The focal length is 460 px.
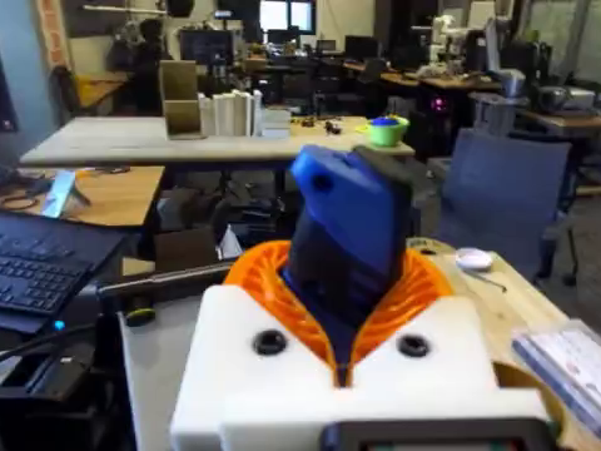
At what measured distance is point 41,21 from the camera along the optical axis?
2650 mm

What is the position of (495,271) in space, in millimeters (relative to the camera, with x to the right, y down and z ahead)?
(424, 100, 972)

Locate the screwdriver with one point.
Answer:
(344, 238)

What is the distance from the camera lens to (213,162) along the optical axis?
1.890 meters

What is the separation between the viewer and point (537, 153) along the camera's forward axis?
1.795 metres

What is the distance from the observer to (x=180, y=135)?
6.983 ft

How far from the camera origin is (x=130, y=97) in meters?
4.318

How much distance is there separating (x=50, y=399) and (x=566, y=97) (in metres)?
4.123

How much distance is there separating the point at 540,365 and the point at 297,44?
5.342m

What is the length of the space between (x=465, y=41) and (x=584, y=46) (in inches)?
57.31

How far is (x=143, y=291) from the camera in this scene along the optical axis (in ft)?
1.121

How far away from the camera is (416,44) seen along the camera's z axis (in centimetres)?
509.5

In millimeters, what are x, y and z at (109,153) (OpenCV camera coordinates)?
(-727, -276, 1797)

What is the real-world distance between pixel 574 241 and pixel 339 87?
10.393 ft

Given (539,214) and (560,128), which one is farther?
(560,128)

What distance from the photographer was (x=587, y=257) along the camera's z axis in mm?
2917

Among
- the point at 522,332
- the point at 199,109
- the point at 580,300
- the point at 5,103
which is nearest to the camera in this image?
the point at 522,332

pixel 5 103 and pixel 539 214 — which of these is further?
pixel 539 214
